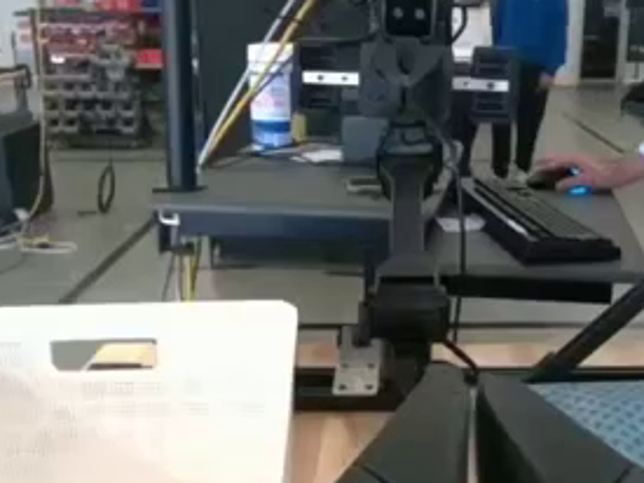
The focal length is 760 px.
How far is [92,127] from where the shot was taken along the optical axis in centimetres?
419.4

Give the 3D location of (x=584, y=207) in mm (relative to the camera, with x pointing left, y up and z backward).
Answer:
(-309, 40, -867)

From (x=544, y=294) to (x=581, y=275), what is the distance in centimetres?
4.1

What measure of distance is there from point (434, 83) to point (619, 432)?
29.2 cm

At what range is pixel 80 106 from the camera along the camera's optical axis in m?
4.162

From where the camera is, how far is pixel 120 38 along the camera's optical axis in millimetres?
4068

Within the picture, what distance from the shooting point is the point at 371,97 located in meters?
0.574

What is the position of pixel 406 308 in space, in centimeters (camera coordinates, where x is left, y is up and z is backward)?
(-6.8, -5.3, -59.7)

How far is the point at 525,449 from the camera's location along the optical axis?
7.7 cm

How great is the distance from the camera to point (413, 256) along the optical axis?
24.46 inches

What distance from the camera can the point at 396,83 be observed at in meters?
0.571

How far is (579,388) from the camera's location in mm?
583

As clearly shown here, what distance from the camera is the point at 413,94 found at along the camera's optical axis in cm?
57.4

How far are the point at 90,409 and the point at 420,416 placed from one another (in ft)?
1.314

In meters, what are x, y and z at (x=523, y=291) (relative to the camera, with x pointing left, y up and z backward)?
(-0.201, -0.050, -0.738)

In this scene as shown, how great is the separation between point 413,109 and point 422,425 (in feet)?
1.685
